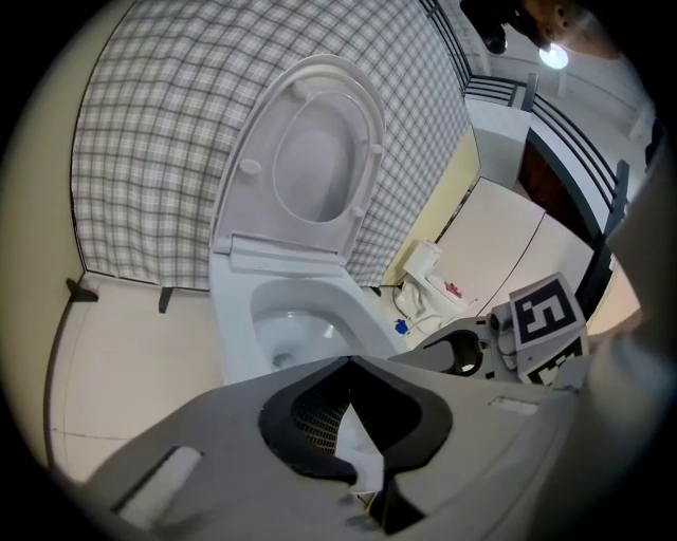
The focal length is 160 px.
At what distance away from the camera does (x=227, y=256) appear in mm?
281

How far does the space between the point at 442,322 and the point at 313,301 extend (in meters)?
1.41

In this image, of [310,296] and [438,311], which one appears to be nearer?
[310,296]

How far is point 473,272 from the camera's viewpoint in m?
1.42

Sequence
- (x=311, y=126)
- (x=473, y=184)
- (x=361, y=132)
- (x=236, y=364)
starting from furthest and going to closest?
1. (x=473, y=184)
2. (x=361, y=132)
3. (x=311, y=126)
4. (x=236, y=364)

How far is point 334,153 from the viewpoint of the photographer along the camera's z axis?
37.4 cm

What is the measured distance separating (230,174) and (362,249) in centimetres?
87.9

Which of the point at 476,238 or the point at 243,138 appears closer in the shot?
the point at 243,138

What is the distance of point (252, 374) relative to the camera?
5.99 inches

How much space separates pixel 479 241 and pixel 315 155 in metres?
1.87

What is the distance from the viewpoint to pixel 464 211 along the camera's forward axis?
4.921 ft

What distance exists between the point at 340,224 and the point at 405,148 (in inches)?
26.85

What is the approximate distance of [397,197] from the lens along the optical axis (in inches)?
35.29

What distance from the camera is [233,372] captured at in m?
0.14

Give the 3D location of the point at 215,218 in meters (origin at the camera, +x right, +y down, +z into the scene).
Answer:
(-0.236, -0.103, 0.247)

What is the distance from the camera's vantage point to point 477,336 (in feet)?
0.48

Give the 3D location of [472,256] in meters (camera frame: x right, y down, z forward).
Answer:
(1.419, -0.180, 1.434)

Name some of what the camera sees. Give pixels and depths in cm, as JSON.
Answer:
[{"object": "bowl", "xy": [287, 322], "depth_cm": 42.4}]
